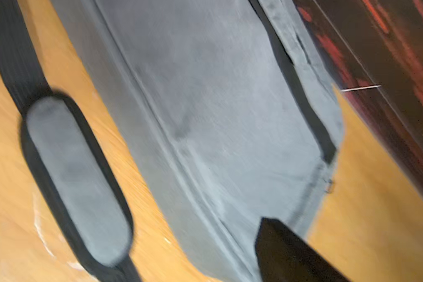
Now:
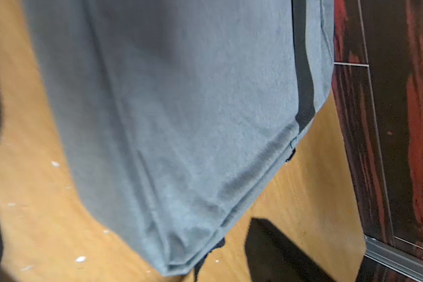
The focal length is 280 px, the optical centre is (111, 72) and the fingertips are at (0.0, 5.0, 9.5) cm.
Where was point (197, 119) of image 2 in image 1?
[248, 188]
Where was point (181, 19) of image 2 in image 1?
[221, 137]
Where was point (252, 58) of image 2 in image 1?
[271, 135]
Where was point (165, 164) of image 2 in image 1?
[238, 224]
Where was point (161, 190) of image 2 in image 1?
[240, 241]
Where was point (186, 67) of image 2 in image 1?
[232, 161]
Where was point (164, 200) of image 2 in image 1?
[244, 247]
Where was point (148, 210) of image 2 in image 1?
[237, 255]
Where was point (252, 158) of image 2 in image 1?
[297, 200]
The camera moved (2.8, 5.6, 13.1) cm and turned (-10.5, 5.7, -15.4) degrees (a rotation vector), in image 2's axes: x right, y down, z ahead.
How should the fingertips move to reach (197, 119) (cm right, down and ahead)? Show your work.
Same point in image 1: (248, 188)
Lens distortion: small, but non-square pixels can throw off triangulation
Depth by eye ≈ 16.2 cm
Right of the camera ≈ 4.9 cm
Down from the camera ≈ 2.5 cm
Offset = (right, down, depth) - fingertips = (4.9, 2.5, 16.2) - (0.0, 5.0, 9.5) = (4.9, -2.5, 6.7) cm
Would closing now pinch that exact spot? no
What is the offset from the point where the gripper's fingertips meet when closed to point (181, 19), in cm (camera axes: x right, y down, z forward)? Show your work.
Same point in image 1: (221, 137)
Lens distortion: small, but non-square pixels can throw off triangulation
Depth by eye ≈ 14.7 cm
Right of the camera ≈ 3.7 cm
Down from the camera ≈ -2.6 cm
Offset = (right, down, depth) - fingertips = (3.7, -2.6, 14.7) - (0.0, 5.0, 9.5) = (3.7, -7.6, 5.2) cm
Would closing now pinch that exact spot? no
